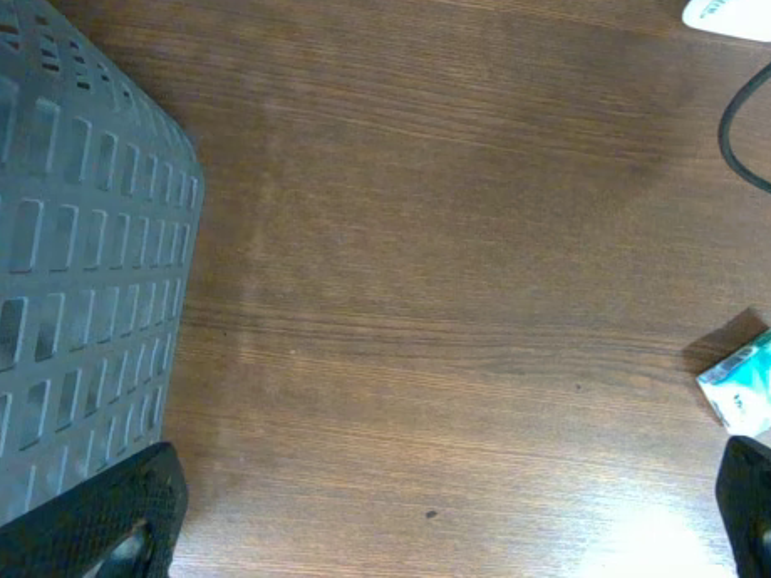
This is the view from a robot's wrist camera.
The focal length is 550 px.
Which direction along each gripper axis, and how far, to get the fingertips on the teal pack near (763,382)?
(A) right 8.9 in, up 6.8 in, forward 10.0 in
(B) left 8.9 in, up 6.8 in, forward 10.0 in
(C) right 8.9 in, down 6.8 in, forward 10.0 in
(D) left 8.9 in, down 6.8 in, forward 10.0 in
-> (C)
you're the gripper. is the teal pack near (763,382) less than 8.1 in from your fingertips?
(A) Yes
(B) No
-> (B)
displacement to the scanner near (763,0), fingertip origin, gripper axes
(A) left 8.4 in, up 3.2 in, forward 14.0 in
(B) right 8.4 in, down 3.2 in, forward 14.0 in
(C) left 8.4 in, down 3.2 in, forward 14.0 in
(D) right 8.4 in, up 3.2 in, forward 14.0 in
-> (D)
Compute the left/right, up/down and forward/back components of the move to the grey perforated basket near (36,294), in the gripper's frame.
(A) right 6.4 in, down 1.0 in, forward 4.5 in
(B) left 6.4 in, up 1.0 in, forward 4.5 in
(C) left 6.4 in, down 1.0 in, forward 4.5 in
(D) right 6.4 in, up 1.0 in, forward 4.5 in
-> (C)
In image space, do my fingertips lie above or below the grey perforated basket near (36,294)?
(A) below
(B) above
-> (A)
